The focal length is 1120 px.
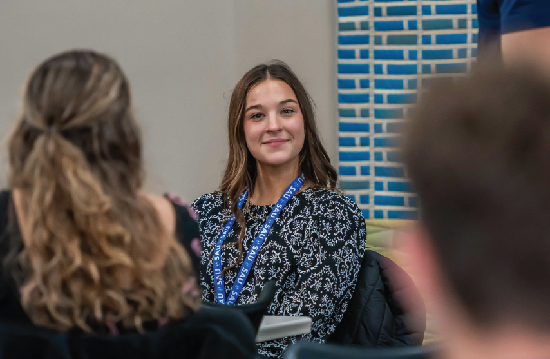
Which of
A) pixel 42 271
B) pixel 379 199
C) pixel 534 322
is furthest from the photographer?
pixel 379 199

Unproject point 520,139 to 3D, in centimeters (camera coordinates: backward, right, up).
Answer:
(-101, 22, 4)

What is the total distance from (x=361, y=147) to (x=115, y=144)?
558 centimetres

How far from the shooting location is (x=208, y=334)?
217 centimetres

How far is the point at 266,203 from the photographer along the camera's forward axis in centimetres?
500

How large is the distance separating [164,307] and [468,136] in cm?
123

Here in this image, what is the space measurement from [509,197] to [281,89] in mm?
4126

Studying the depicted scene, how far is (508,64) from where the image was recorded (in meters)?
1.08

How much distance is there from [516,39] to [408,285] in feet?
7.64

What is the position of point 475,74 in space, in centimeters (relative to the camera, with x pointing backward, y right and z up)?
(-109, 20, 10)

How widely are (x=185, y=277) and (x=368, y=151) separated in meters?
5.46

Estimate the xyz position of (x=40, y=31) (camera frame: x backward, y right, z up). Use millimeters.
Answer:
(-5062, -1061, 669)

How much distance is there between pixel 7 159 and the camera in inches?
89.4

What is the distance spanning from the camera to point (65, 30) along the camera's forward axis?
5328 mm

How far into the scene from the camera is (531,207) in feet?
3.32

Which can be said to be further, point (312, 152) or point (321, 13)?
point (321, 13)

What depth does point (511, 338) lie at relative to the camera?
3.45ft

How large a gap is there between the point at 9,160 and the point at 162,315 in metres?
0.45

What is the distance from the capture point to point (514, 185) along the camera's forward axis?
101cm

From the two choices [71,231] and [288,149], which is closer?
[71,231]

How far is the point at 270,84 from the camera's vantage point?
16.8 ft

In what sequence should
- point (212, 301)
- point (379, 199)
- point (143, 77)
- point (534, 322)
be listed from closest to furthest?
point (534, 322), point (212, 301), point (143, 77), point (379, 199)

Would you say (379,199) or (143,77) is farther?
(379,199)
